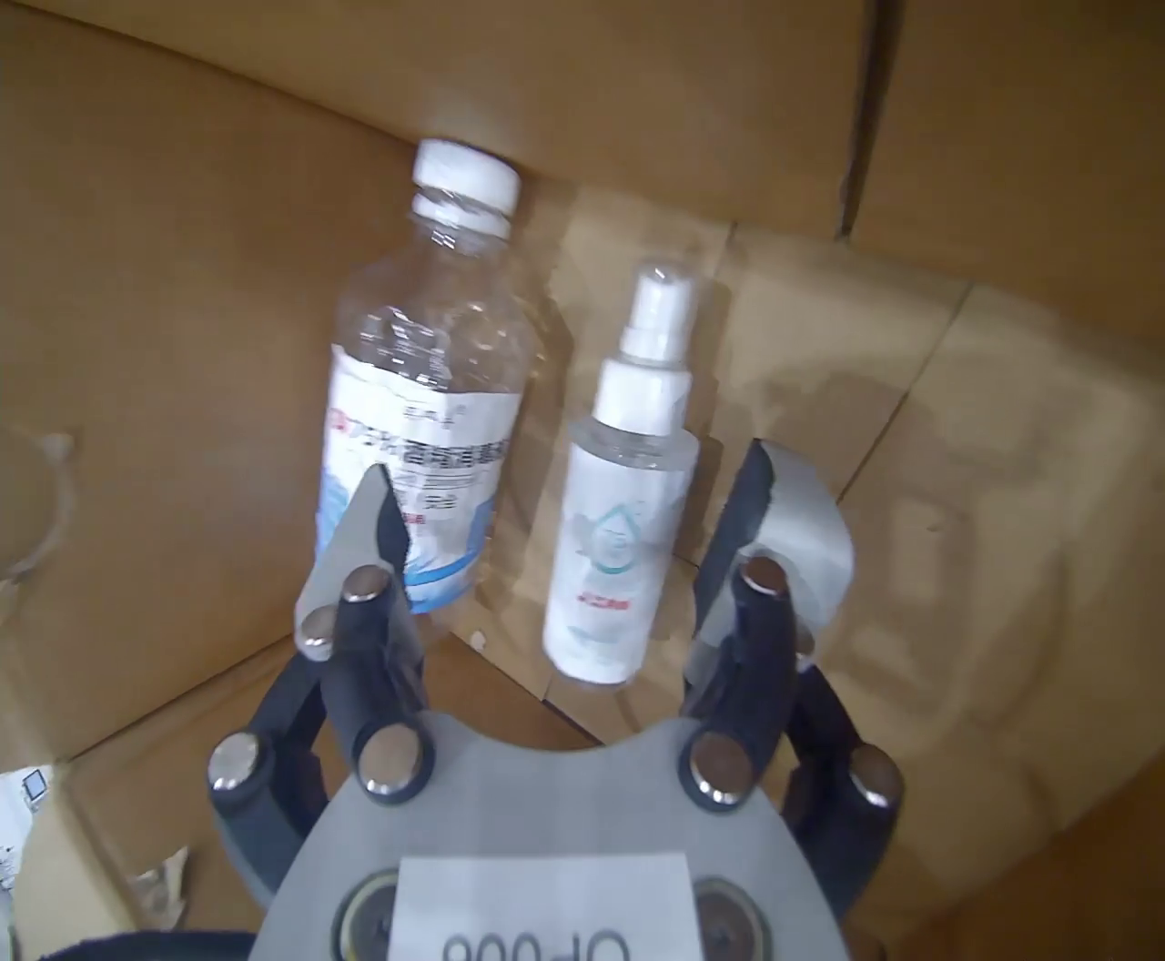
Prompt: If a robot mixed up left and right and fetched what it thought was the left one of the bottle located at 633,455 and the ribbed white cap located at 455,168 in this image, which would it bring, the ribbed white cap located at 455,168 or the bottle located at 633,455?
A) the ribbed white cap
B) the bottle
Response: B)

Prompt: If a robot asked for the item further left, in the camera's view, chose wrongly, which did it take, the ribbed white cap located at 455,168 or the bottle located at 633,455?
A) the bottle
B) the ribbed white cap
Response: A)

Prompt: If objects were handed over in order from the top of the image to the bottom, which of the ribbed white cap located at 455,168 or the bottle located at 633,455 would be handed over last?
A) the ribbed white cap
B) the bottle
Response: B)

